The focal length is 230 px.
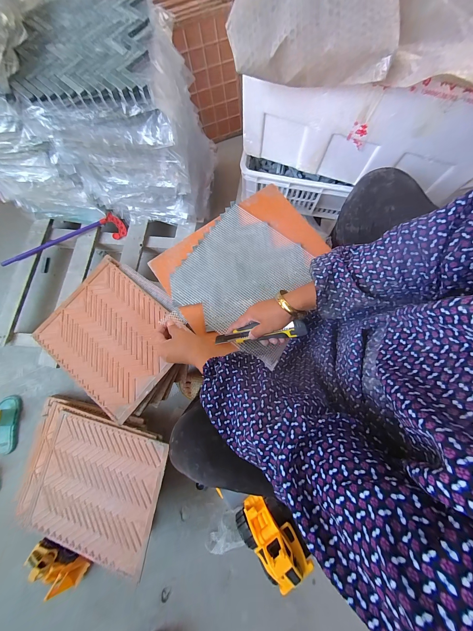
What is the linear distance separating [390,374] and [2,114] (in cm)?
77.0

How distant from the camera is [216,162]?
818 millimetres

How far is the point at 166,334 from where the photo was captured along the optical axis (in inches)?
17.10

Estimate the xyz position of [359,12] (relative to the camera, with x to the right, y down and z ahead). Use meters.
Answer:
(0.178, -0.438, 0.334)

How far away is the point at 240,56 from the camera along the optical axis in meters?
0.377

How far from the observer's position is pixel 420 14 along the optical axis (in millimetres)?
369

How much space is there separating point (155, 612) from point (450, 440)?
0.745 m

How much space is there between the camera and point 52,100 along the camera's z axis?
42.4cm

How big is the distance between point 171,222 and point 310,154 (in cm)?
43.8

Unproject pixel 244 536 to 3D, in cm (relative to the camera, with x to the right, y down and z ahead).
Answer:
(1.7, 48.9, 51.3)

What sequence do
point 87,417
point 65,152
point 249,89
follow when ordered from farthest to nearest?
point 87,417 → point 65,152 → point 249,89

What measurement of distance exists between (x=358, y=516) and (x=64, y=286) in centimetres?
86.2

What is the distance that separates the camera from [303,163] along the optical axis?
0.595 m

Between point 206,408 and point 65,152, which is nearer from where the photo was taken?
point 206,408

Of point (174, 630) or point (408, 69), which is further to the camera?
point (174, 630)

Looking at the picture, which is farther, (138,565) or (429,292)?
(138,565)

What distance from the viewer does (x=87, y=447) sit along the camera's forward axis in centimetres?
56.9

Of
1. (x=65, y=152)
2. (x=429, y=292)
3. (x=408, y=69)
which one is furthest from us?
(x=65, y=152)

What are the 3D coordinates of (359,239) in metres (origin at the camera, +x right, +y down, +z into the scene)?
(0.237, -0.147, 0.445)

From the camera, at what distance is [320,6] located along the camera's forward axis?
1.106 ft

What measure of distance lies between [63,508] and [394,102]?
1.070m

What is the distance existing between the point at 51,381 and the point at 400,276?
2.989ft

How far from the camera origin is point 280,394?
307mm
